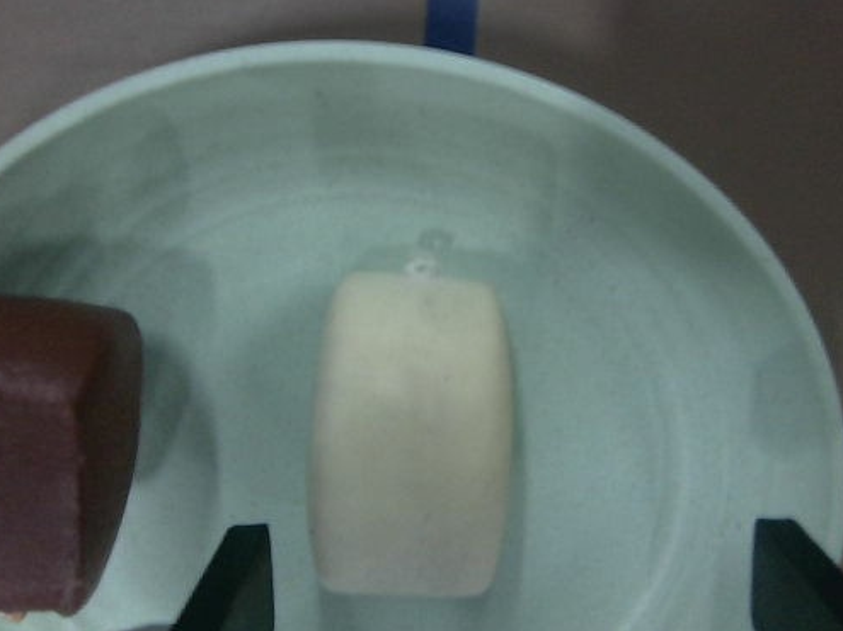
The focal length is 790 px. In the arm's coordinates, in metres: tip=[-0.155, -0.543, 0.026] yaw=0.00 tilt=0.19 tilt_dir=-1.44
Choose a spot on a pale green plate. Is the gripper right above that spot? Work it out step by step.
Pale green plate: at (205, 196)
Spot straight below the gripper: (506, 540)
Offset right in the picture ≈ -0.059 m
Offset up in the picture ≈ 0.068 m
Picture right, in the arm's axes = (cos(yaw), sin(yaw)) = (cos(0.00), sin(0.00)) = (1.000, 0.000)
Picture up, in the arm's axes = (-sin(yaw), cos(yaw)) = (0.000, 1.000)
Move = offset right × picture right + offset up × picture up = -0.059 × (1.000, 0.000) + 0.068 × (0.000, 1.000) = (-0.059, 0.068) m
New position = tip + move = (-0.155, -0.543) + (-0.059, 0.068) = (-0.214, -0.475) m
Length of the move = √((-0.059)² + 0.068²) = 0.090 m
Lined up (within 0.02 m)? 0.090 ≥ 0.02, so no
